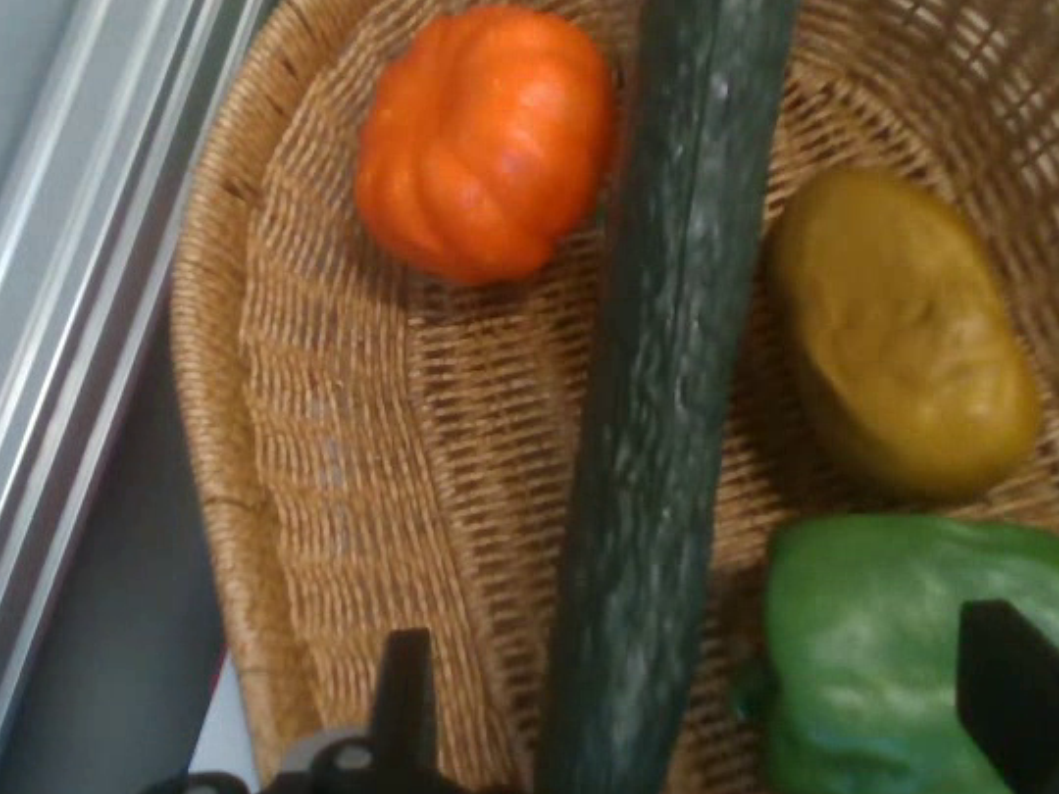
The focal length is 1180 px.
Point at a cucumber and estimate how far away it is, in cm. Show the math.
Position in the image: (712, 57)
Endpoints: (587, 397), (724, 418)
Size in pixels = sqrt((724 - 587)**2 + (418 - 397)**2) = 139 px
True size ~ 2.9 cm
Distance = focal length * true size / size in pixels = 1180 * 2.9 / 139 = 24.6 cm
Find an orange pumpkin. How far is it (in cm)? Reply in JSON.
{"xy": [491, 122], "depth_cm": 30.9}
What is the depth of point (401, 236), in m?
0.329
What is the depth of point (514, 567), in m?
0.340
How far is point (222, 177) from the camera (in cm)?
33.5
